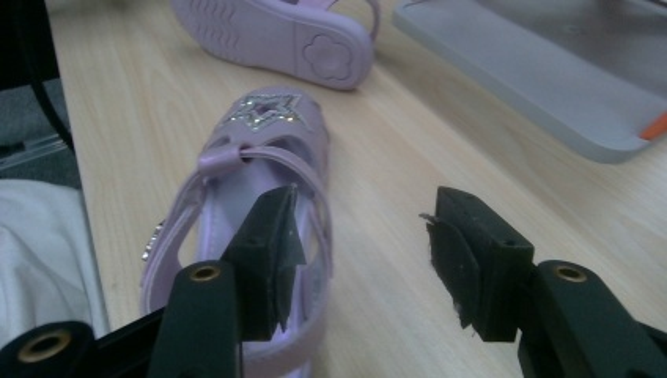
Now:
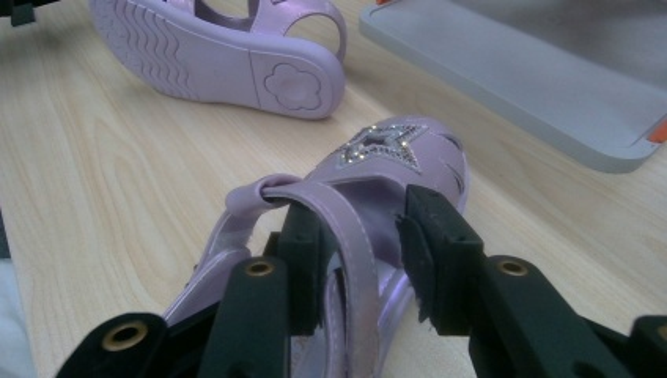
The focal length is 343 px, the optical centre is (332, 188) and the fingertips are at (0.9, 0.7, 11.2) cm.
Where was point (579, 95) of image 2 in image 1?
[582, 93]
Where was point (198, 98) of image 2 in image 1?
[243, 61]
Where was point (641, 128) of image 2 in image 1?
[633, 126]
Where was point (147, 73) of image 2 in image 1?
[202, 34]
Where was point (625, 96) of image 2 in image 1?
[624, 99]
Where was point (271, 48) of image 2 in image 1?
[313, 20]
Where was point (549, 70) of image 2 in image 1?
[559, 70]
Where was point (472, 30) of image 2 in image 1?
[494, 30]
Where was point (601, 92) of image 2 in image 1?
[603, 93]
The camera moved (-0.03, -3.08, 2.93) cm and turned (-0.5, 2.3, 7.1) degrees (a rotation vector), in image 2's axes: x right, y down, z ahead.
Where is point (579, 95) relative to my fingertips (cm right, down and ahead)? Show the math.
Same point in image 1: (582, 93)
Lens distortion: small
Without the rotation = (582, 93) rotated by (0.5, -2.3, -7.1) degrees = (549, 64)
Disparity in y = 64 − 95 = -31 px
Pixels from centre = 64 − 188 = -124 px
Depth = (focal length × move down − pixels from centre × move ahead) ÷ disparity = (343 × (-3.08) − (-124) × 2.93) ÷ (-31) = (-1056.44 − (-363.32)) ÷ (-31) = -693.12 ÷ (-31) = 22.4 cm
Right of the camera ≈ 16.3 cm
Down from the camera ≈ -6.2 cm
Offset = (right, down, depth) − fingertips = (16.3, -6.2, 22.4) − (0.9, 0.7, 11.2) = (15.4, -6.9, 11.2) cm
Between the fingers? no
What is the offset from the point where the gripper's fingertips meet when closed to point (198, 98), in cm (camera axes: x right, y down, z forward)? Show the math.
Same point in image 1: (243, 61)
Lens distortion: small
Without the rotation = (243, 61) rotated by (0.5, -2.3, -7.1) degrees = (212, 69)
Disparity in y = 69 − 98 = -29 px
Pixels from centre = 69 − 188 = -119 px
Depth = (focal length × move down − pixels from centre × move ahead) ÷ disparity = (343 × (-3.08) − (-119) × 2.93) ÷ (-29) = (-1056.44 − (-348.67)) ÷ (-29) = -707.77 ÷ (-29) = 24.4 cm
Right of the camera = (x − centre x) × depth ÷ focal length = (198 − 332) × 24.4 ÷ 343 = -9.5 cm
Down from the camera = (y − centre y) × depth ÷ focal length = (98 − 188) × 24.4 ÷ 343 = -6.4 cm
Offset = (right, down, depth) − fingertips = (-9.5, -6.4, 24.4) − (0.9, 0.7, 11.2) = (-10.4, -7.1, 13.2) cm
Between the fingers? no
